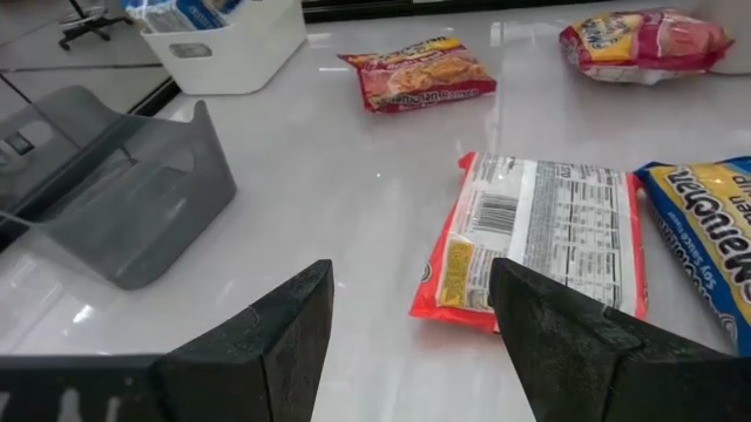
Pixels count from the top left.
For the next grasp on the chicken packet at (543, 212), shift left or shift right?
Right.
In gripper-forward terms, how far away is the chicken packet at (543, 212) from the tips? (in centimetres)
11.6cm.
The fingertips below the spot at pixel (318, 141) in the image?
Yes.
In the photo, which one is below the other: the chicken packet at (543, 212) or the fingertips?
The fingertips.
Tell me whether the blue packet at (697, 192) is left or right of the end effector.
Right.
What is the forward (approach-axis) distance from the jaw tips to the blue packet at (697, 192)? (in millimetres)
109mm.
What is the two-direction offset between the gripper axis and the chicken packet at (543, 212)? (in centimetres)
Right 8.8cm; down 2.1cm.
